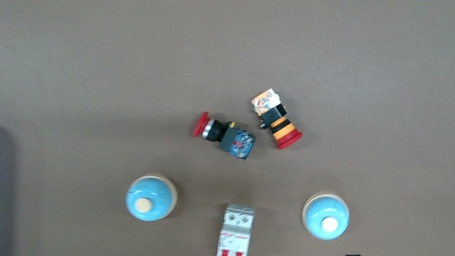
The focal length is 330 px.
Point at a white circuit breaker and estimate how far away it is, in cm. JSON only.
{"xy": [236, 232], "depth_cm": 40.7}
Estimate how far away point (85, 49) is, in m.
0.43
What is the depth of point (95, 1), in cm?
42.5
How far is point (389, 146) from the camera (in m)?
0.45
